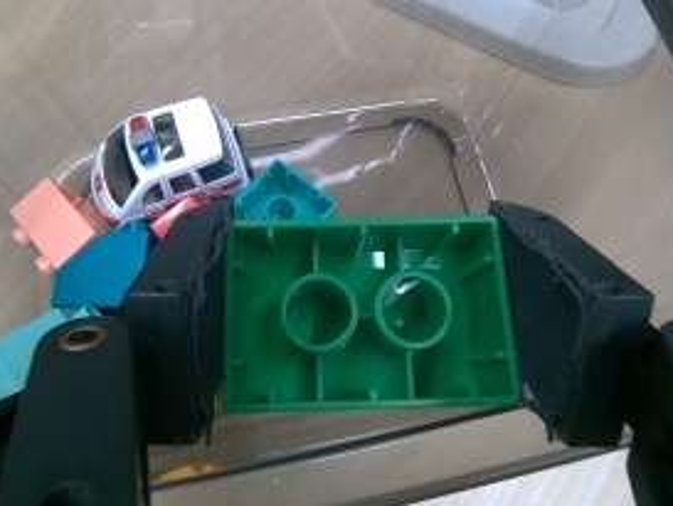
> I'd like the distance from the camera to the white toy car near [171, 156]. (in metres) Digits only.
0.200
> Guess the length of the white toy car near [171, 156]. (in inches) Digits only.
2.5
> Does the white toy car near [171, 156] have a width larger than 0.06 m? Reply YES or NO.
NO.
